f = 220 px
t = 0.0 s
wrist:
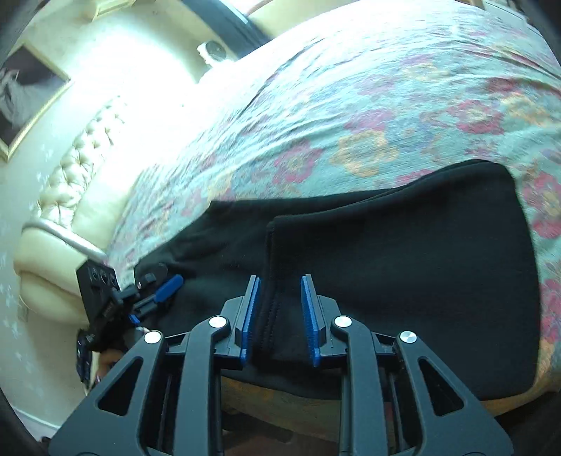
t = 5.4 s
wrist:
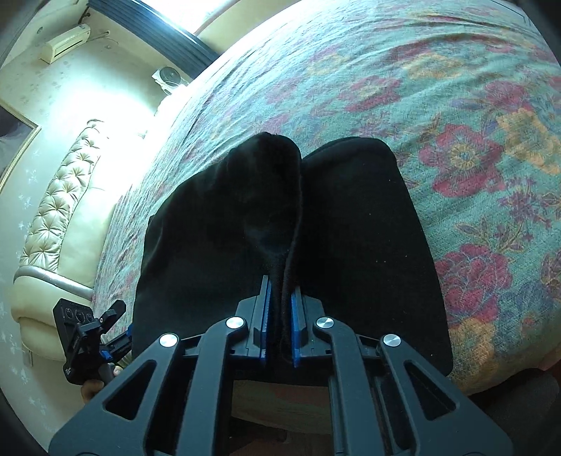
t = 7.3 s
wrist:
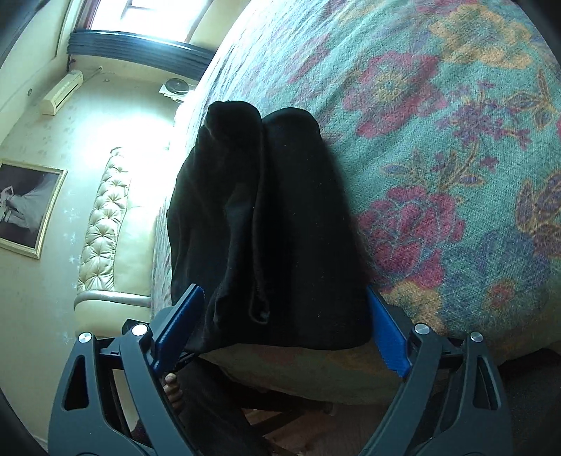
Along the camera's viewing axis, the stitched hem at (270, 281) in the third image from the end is 197 millimetres out.
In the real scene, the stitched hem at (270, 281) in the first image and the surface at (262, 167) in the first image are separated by 203 millimetres, point to point.
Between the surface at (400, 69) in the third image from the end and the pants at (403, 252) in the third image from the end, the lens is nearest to the pants at (403, 252) in the third image from the end.
